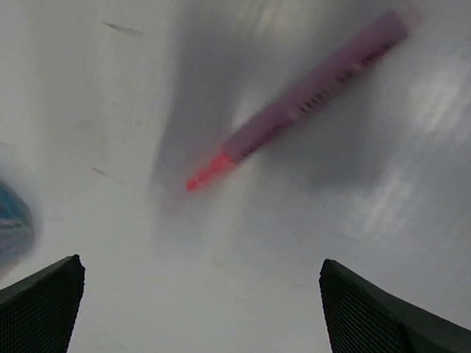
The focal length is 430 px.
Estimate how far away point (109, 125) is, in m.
0.178
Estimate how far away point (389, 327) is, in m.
0.091
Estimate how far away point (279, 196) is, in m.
0.176
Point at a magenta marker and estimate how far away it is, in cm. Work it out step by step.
Location: (367, 47)
Edge pixels: (189, 189), (414, 10)
Span in pixels = √((414 - 189)² + (189 - 10)²) = 288 px
Actual span ≈ 10.4 cm
Depth = focal length × actual span / span in pixels = 430 × 10.4 / 288 = 15.5 cm
